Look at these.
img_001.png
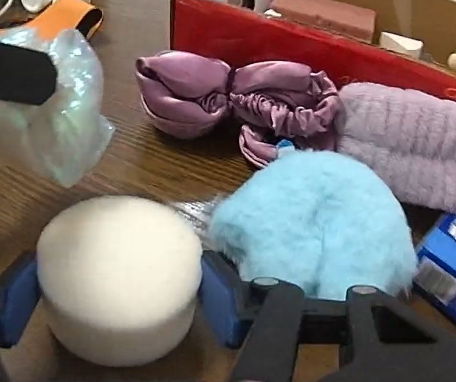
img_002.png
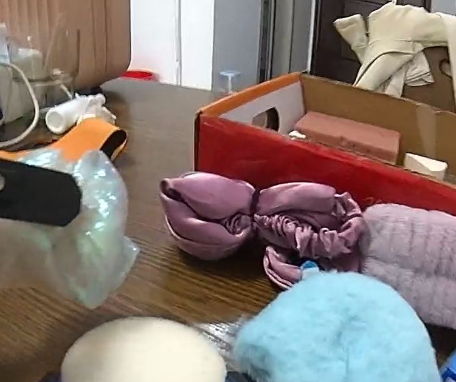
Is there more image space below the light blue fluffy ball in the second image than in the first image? no
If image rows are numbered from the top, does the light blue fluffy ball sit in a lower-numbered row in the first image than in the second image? yes
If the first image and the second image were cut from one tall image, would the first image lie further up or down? down
